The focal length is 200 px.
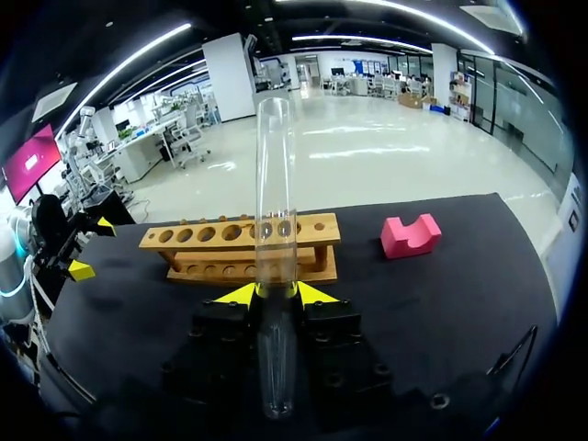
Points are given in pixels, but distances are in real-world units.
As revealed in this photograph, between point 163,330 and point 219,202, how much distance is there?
5.766 ft

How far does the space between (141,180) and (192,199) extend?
6.120 ft

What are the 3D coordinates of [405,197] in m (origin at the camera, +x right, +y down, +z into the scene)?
(1.140, -0.148, 1.531)

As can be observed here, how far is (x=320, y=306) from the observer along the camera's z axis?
0.257ft

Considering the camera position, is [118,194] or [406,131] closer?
[118,194]

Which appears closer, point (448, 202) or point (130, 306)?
point (130, 306)

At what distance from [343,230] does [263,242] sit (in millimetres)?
215

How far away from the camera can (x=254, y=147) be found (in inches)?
112.16

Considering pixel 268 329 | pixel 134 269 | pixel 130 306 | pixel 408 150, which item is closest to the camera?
pixel 268 329

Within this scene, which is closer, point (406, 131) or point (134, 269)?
point (134, 269)

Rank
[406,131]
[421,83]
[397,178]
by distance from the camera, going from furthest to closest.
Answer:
[421,83] → [406,131] → [397,178]

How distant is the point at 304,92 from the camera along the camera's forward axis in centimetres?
524.1

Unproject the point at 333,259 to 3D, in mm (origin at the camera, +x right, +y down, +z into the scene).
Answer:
(65, 57, 233)

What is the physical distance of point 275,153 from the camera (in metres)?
0.098

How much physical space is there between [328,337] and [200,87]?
621.6 cm

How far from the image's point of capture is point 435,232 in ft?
0.649

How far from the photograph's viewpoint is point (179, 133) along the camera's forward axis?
275.2 centimetres

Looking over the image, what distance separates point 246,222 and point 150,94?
7.337m

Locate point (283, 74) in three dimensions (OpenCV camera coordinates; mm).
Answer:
(46, -4415, 5017)

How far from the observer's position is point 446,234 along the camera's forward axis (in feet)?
0.760

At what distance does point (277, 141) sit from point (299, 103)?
551.7 cm

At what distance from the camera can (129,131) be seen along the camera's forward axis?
2.910m

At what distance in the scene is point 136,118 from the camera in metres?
4.500
